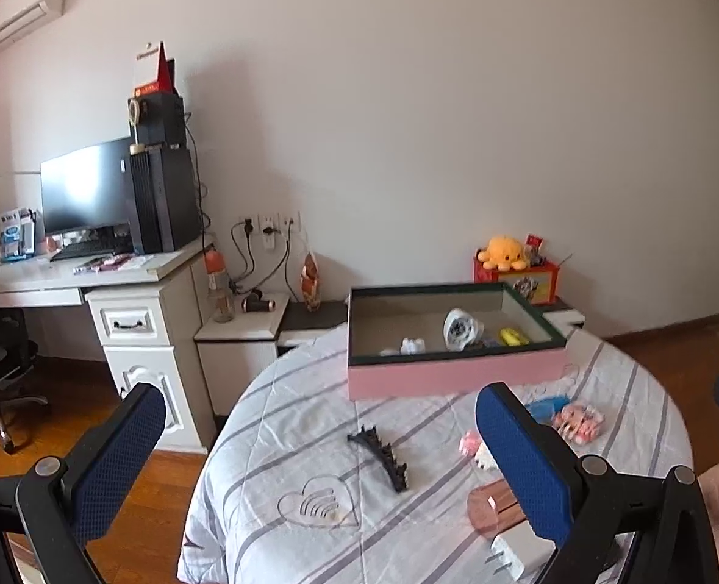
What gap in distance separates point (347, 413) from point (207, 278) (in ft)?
3.538

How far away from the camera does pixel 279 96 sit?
1329 mm

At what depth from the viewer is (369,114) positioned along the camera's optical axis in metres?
1.374

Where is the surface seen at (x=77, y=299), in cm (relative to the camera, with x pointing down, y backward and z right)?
(3.5, -98.0, -91.9)

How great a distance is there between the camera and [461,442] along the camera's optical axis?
339mm

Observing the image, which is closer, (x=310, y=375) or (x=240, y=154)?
(x=310, y=375)

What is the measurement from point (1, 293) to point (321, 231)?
1361 mm

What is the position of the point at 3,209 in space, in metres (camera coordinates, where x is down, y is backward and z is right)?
(-0.454, -1.370, -1.996)

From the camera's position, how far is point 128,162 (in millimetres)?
1043

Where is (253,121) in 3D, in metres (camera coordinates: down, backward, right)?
(-0.685, -1.354, -0.414)

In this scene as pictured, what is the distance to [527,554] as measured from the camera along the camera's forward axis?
200mm

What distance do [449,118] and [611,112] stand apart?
91.1cm

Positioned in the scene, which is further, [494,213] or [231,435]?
[494,213]

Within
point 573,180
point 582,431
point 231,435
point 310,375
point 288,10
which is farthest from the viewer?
point 573,180

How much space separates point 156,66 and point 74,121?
26.98 inches

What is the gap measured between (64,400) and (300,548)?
189.5 centimetres

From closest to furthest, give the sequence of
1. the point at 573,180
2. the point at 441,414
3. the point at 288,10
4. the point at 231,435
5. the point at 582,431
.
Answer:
the point at 582,431
the point at 231,435
the point at 441,414
the point at 288,10
the point at 573,180

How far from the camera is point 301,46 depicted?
1.267 m

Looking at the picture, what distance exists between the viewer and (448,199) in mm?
1495

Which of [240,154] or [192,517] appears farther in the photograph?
[240,154]

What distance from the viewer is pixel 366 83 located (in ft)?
4.375

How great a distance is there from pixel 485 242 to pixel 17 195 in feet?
7.944

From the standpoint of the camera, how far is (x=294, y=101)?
52.77 inches
